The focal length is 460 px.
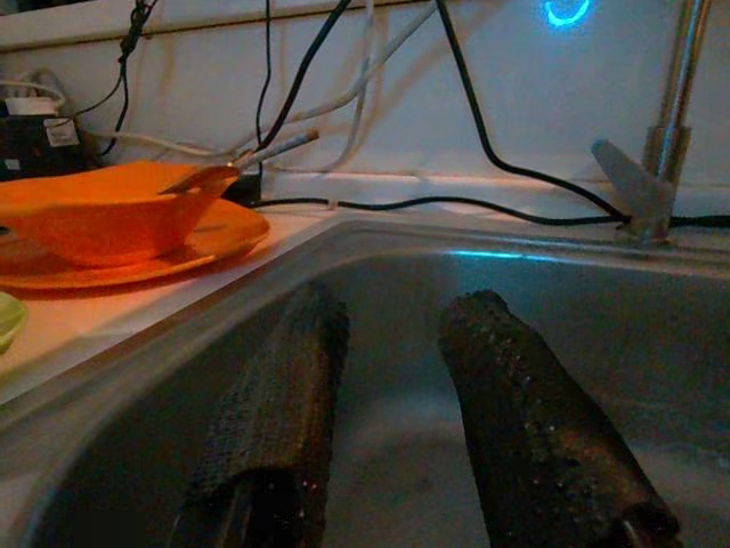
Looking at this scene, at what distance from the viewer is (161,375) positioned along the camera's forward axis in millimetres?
220

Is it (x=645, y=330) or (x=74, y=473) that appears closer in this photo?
(x=74, y=473)

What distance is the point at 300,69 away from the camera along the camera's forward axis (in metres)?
0.398

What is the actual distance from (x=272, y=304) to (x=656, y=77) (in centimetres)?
33.1

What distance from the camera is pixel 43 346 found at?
240mm

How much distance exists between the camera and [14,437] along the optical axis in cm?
17.6

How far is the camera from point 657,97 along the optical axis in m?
0.346

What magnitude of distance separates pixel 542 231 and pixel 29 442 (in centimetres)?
37.0

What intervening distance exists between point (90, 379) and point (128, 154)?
1.581 feet

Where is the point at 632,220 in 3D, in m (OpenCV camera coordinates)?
(0.203, -0.035, 0.344)

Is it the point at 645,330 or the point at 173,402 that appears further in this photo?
the point at 645,330

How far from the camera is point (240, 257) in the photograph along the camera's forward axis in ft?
1.179

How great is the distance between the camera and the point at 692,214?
0.376 metres

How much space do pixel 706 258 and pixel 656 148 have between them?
8.7 centimetres

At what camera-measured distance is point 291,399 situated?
0.065 m

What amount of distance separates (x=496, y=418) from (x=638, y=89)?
37.5cm

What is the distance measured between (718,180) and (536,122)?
152 mm

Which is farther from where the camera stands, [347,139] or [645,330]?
[347,139]

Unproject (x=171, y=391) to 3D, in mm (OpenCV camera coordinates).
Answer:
(-95, 61, 222)

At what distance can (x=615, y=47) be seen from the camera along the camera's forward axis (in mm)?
348

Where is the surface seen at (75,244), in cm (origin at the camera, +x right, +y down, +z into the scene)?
(-19.9, -1.6, 31.0)

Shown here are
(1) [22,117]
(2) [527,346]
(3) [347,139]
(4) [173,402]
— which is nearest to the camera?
(2) [527,346]

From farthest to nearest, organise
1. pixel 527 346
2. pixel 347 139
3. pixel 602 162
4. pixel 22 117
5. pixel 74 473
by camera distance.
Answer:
pixel 22 117
pixel 347 139
pixel 602 162
pixel 74 473
pixel 527 346
